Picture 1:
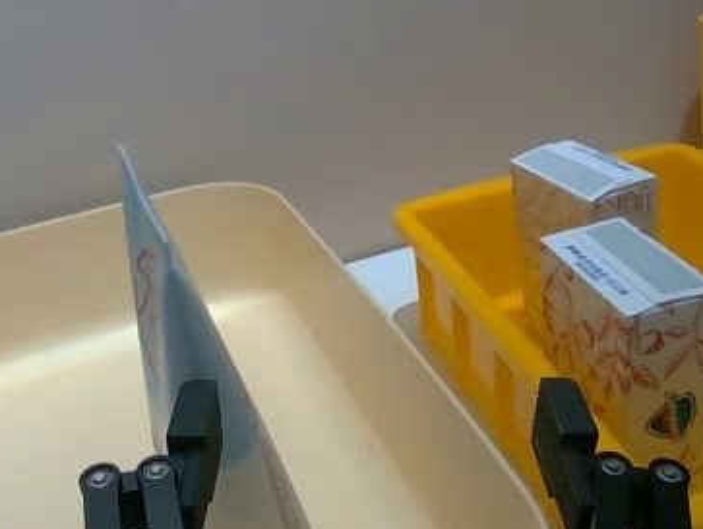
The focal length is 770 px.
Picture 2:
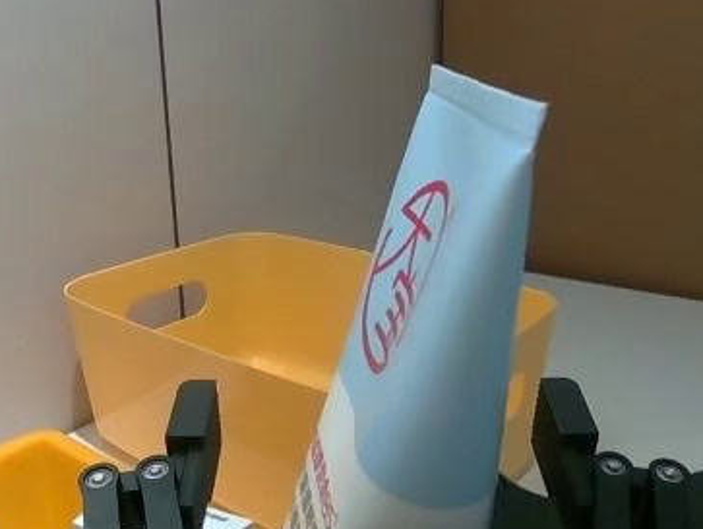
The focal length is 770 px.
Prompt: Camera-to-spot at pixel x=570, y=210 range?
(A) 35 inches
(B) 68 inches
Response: A

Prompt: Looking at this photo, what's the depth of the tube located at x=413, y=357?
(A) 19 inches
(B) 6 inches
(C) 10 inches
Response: B

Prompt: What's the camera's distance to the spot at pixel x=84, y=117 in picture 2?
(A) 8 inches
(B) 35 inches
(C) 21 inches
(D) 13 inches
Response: C

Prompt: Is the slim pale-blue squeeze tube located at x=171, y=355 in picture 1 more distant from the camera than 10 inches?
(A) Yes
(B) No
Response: B

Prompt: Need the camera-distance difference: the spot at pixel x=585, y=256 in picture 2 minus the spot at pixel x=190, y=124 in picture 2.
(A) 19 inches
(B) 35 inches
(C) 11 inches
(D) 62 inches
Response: C

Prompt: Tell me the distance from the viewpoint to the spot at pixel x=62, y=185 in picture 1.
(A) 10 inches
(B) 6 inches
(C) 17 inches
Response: C

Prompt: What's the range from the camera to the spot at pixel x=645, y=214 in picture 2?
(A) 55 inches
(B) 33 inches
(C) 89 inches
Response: B

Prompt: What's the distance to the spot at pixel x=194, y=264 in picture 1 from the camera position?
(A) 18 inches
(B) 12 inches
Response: A

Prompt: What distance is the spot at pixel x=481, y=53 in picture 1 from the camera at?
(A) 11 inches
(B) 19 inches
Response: B

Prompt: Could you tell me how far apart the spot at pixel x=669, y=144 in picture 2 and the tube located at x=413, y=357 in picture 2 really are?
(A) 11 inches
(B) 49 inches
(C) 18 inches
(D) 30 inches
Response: D

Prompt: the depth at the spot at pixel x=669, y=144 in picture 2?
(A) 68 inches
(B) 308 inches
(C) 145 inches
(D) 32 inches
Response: D

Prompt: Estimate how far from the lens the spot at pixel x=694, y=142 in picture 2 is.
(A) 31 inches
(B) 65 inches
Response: A

